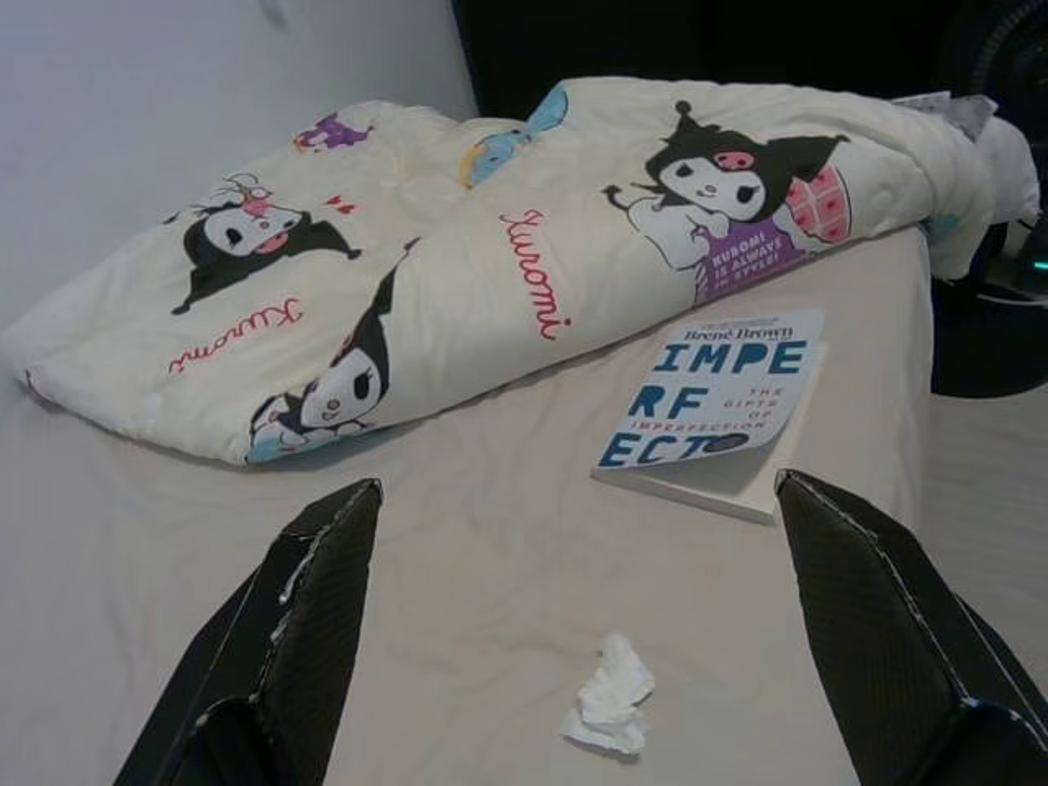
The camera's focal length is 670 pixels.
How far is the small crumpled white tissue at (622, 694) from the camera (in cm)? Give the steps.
Actual span ≈ 5.9 cm
Edge pixels: (596, 749), (640, 659)
Span in the image = √((640 − 596)² + (749 − 659)²) = 100 px
Depth = focal length × actual span / span in the image = 670 × 5.9 / 100 = 39.5 cm
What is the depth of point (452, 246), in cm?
64.7
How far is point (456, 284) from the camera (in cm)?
61.9
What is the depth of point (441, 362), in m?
0.606
